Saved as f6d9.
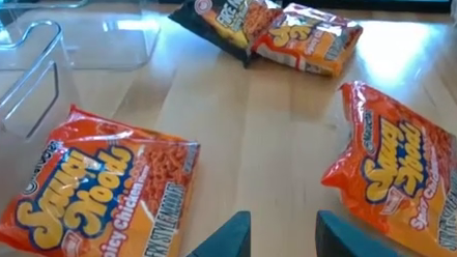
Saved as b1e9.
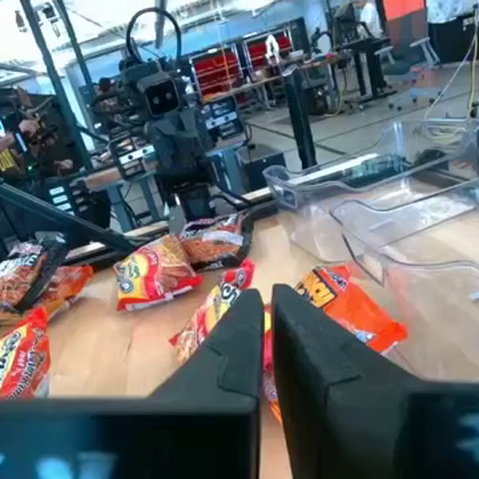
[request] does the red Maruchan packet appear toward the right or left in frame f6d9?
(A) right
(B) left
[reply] A
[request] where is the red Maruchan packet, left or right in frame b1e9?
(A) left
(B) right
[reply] A
